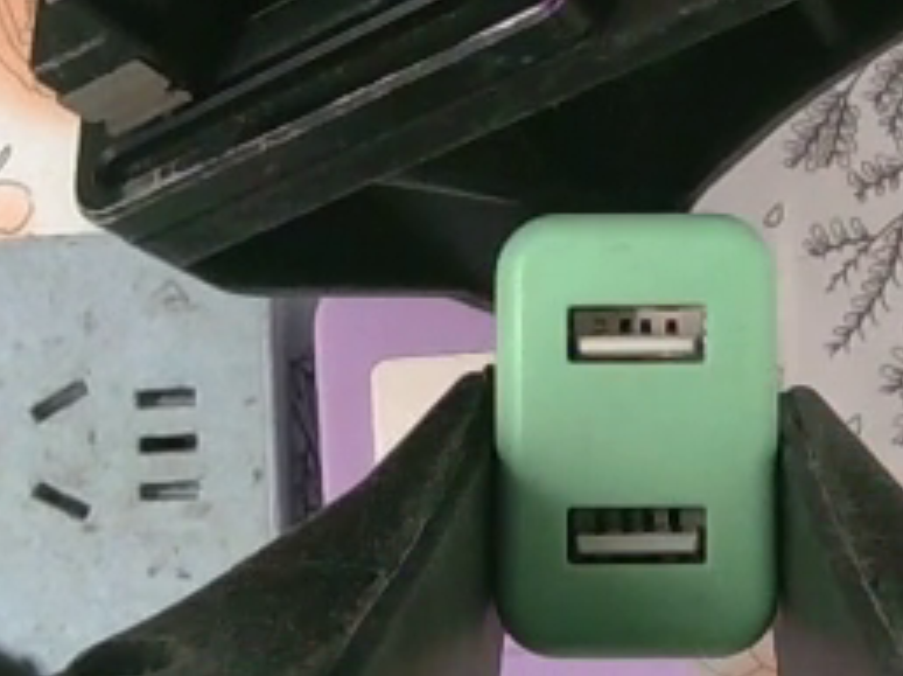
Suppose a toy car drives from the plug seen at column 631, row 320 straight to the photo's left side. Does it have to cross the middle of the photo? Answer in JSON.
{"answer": "yes"}

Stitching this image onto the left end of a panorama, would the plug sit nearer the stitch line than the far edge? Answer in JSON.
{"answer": "yes"}

